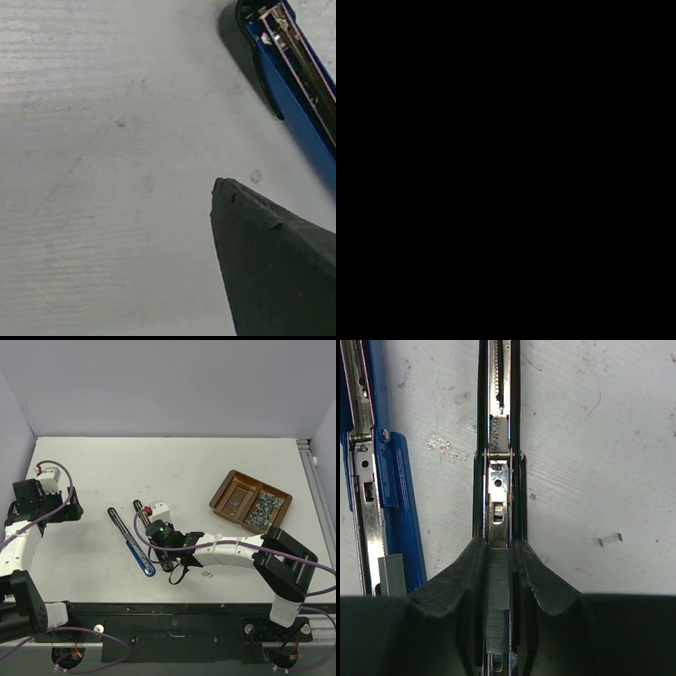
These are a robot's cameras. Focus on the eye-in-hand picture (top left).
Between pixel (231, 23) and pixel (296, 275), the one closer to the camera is pixel (296, 275).
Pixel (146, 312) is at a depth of twenty-eight centimetres.
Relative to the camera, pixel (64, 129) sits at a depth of twenty-six centimetres.
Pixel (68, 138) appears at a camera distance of twenty-six centimetres.
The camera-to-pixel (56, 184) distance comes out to twenty-six centimetres.
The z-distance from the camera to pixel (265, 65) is twenty-seven centimetres.
